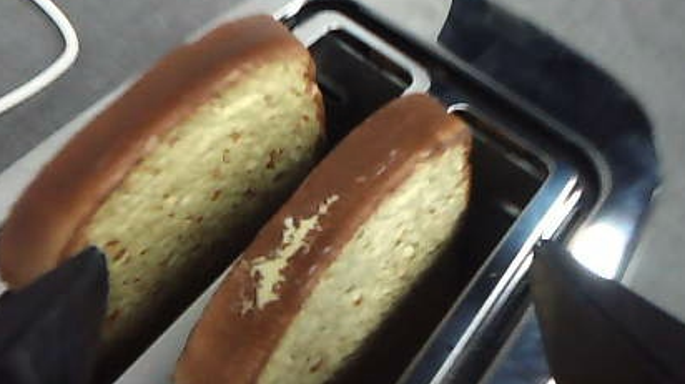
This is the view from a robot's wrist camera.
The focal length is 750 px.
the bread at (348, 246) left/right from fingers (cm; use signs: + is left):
-0.5
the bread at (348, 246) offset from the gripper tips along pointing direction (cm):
4.0
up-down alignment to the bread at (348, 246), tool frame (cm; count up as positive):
-2.3
